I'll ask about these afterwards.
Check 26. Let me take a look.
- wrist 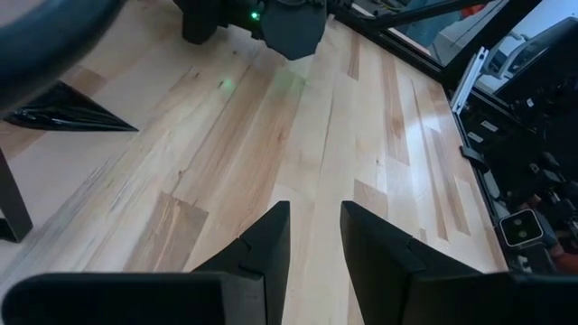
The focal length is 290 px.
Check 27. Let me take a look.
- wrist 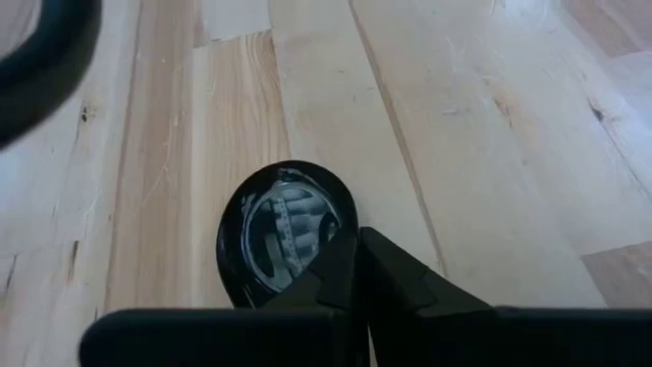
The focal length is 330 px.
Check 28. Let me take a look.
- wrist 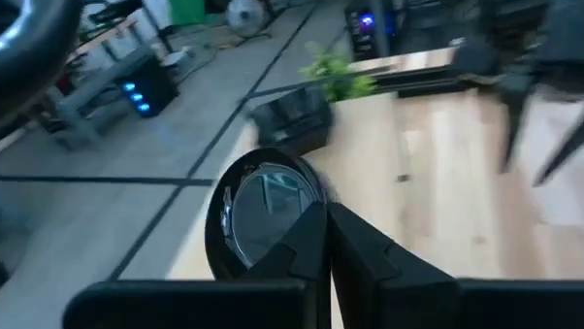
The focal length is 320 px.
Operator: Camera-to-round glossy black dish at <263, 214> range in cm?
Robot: 12.1 cm
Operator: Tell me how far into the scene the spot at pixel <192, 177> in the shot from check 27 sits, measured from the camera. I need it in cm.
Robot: 14.2 cm
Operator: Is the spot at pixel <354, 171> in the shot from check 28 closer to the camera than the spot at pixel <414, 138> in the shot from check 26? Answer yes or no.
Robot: Yes
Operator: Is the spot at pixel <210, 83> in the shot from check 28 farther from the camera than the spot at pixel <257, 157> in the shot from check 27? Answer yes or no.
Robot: Yes
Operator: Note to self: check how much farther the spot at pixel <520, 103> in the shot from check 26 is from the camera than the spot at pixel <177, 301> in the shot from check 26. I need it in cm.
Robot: 70.7 cm
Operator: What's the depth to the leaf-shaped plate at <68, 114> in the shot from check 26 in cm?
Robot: 22.6 cm
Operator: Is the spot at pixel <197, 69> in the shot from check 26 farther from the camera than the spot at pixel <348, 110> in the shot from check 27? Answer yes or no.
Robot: Yes
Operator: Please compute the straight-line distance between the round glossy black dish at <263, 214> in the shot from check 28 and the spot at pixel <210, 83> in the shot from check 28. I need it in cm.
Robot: 375.0 cm
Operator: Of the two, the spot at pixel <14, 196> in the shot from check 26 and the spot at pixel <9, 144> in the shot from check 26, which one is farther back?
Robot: The spot at pixel <9, 144> in the shot from check 26
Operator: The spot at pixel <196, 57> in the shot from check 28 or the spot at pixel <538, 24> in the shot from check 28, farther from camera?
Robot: The spot at pixel <196, 57> in the shot from check 28
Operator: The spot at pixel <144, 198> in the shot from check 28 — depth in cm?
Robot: 233.4 cm
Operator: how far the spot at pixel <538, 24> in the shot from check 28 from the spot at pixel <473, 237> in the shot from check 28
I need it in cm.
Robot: 34.8 cm
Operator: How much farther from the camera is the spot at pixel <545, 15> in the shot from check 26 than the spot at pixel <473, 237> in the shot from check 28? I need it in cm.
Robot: 247.1 cm
